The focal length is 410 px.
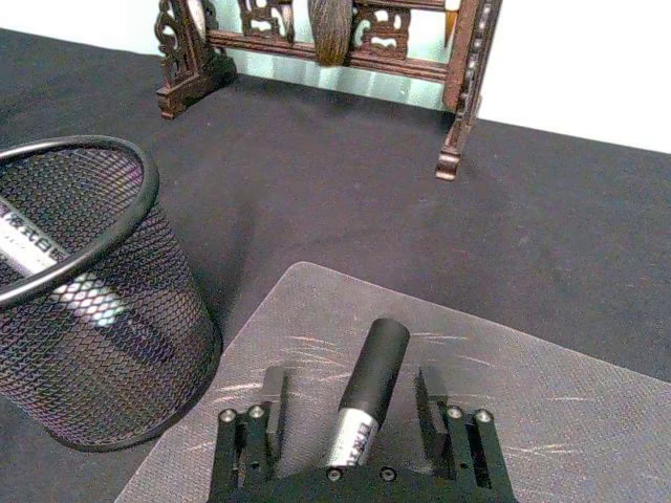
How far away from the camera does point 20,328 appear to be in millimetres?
113

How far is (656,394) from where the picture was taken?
179 millimetres

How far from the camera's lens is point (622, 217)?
0.262 metres

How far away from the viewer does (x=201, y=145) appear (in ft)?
1.113

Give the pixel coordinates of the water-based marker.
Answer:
(367, 391)

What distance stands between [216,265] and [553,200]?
22.3cm

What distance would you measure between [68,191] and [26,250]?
0.120 feet

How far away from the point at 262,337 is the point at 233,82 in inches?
12.44

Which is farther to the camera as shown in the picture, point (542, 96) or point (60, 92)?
point (60, 92)

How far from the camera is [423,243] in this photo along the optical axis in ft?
0.820

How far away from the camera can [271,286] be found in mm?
229

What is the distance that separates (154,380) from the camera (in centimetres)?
15.6

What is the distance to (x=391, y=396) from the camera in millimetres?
182

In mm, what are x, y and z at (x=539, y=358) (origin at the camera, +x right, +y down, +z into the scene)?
(97, 51, 193)

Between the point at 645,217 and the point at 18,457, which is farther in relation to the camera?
the point at 645,217

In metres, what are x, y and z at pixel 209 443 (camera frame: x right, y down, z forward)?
(-0.051, 0.079, 0.168)

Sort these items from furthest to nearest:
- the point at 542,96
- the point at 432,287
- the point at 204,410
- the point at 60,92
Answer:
1. the point at 60,92
2. the point at 542,96
3. the point at 432,287
4. the point at 204,410

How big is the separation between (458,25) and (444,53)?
7.9cm
